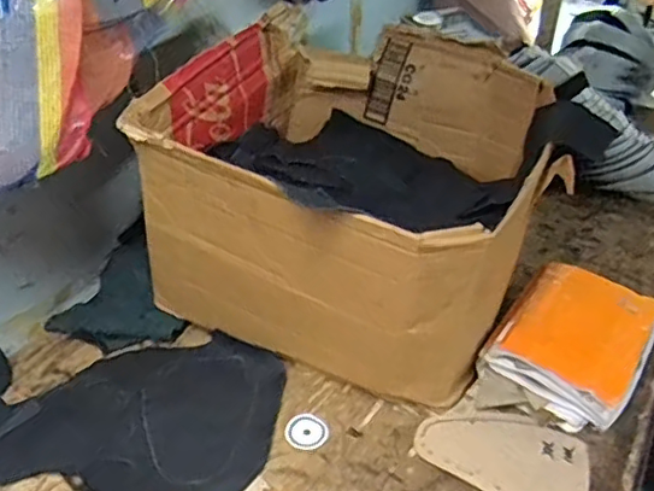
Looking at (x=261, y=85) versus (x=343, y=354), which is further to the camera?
(x=261, y=85)

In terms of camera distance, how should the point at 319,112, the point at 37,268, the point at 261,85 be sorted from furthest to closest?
the point at 319,112 → the point at 261,85 → the point at 37,268

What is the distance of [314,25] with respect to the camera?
116.6 centimetres

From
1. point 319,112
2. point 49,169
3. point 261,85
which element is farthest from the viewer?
point 319,112

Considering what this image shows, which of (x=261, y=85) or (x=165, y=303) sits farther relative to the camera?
(x=261, y=85)

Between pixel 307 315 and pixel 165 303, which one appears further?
pixel 165 303

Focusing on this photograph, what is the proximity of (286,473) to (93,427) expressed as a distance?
191mm

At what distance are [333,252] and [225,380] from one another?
0.690ft

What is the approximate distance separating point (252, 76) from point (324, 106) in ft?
0.459

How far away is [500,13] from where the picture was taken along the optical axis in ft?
4.499

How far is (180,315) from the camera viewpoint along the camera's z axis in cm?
75.2

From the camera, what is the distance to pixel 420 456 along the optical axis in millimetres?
624

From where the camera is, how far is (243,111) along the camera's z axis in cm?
82.6

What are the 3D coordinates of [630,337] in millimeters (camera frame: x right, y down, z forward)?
(323, 97, 717)

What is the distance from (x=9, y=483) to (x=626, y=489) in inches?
21.49

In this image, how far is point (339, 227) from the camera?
0.557m

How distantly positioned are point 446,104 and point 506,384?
386 millimetres

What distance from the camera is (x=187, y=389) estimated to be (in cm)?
69.4

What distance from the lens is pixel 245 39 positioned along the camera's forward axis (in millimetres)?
790

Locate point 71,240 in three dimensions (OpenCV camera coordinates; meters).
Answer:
(-0.290, -0.005, 0.792)

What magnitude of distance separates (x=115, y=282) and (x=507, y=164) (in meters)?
0.504

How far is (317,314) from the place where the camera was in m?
0.636

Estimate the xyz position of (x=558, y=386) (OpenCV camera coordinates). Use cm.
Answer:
(22.2, 13.5, 64.9)
